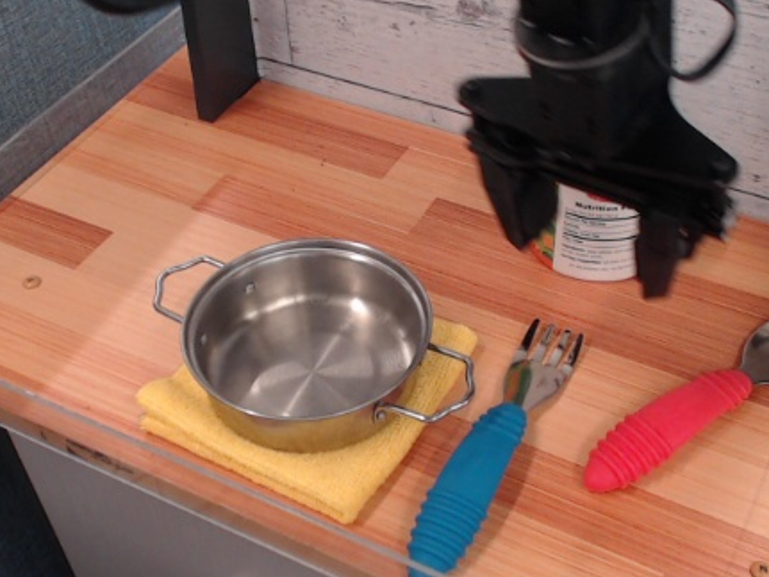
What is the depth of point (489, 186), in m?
0.397
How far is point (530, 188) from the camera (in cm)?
40.4
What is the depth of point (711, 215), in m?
0.353
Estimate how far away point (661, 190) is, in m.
0.357
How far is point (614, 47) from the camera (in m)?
0.316
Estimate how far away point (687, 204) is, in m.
0.354
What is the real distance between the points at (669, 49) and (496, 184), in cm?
7.6
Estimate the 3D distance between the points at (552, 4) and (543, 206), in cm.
11.6
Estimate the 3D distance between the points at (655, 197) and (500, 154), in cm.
5.7
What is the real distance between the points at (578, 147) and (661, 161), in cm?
2.7
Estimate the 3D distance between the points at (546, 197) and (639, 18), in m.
0.108
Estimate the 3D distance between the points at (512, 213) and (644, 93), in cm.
7.0
